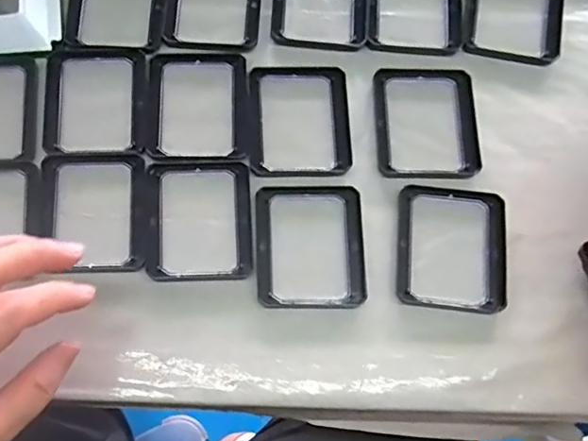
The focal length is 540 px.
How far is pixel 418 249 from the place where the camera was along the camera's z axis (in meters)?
0.367

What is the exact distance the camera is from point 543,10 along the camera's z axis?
0.443 metres

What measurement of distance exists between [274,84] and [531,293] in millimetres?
219

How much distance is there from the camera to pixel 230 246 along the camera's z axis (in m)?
0.347

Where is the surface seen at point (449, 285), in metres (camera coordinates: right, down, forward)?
(0.097, 0.043, 0.359)

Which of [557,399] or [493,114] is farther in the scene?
[493,114]

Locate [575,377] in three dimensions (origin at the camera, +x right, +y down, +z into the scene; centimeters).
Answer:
(17.1, 9.9, 35.3)

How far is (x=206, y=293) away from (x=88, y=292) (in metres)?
0.097

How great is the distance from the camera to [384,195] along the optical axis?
1.230 ft

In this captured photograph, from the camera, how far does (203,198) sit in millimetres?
356

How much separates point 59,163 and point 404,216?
0.759 feet

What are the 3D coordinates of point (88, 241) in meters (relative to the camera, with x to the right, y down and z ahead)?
(-0.133, 0.013, 0.334)

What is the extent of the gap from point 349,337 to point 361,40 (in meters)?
0.215

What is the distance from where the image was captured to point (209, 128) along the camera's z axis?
37.6cm

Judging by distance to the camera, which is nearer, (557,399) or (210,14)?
(557,399)

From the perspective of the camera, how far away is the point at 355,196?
36.9 centimetres

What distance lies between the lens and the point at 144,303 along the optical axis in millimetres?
326

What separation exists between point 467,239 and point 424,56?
0.138 metres

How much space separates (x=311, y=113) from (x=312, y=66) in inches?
1.46

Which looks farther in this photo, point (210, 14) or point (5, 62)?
point (210, 14)

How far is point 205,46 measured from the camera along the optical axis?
1.312ft
